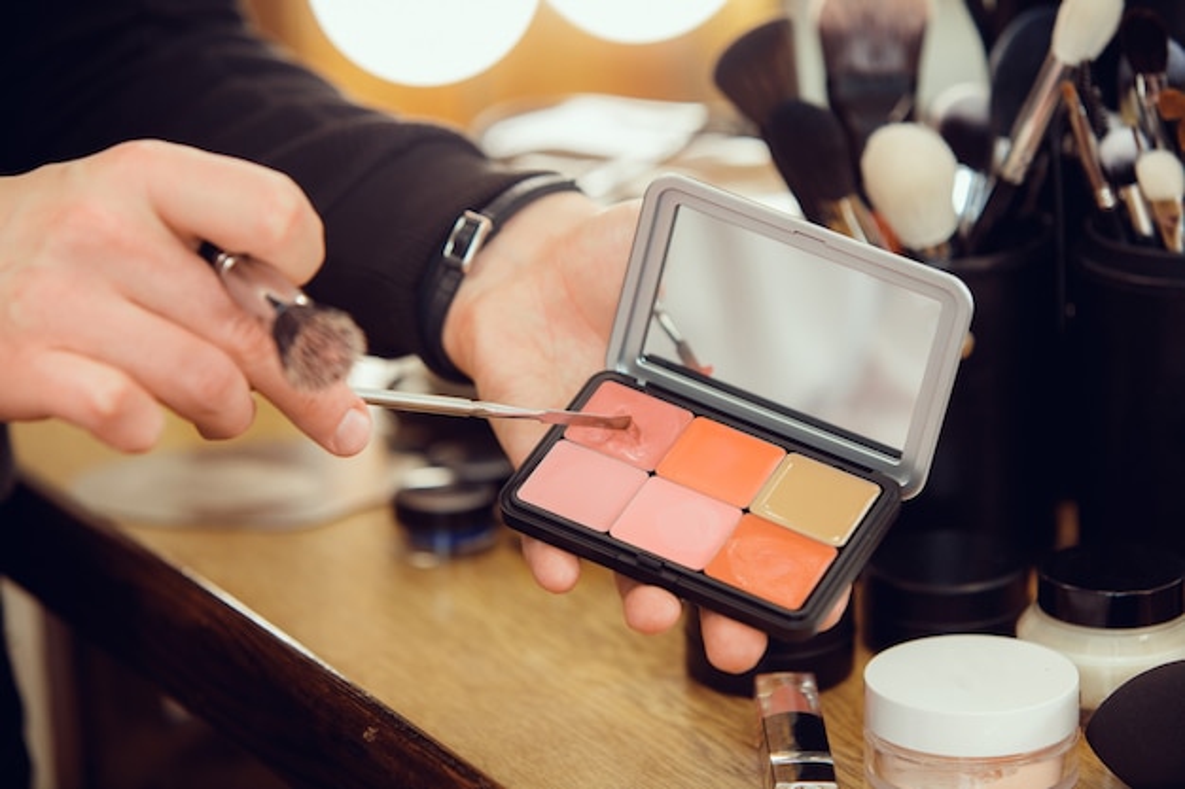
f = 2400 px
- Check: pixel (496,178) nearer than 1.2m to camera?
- Yes.
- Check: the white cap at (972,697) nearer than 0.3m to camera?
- No.
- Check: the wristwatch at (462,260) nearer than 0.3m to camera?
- No.
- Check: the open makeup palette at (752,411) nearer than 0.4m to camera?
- No.
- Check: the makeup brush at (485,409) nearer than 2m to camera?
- Yes.
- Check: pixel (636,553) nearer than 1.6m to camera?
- Yes.
